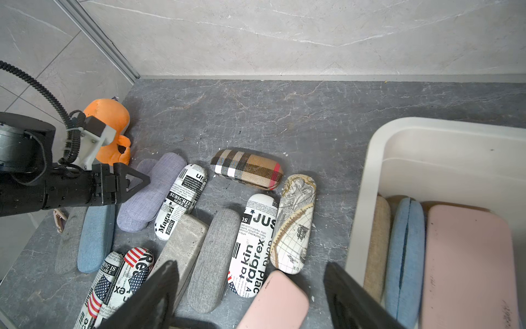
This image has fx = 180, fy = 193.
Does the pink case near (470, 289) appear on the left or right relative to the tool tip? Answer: Right, I think.
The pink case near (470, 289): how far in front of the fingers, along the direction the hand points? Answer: That'd be 62 millimeters.
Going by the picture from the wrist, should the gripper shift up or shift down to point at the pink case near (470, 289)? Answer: Shift down.
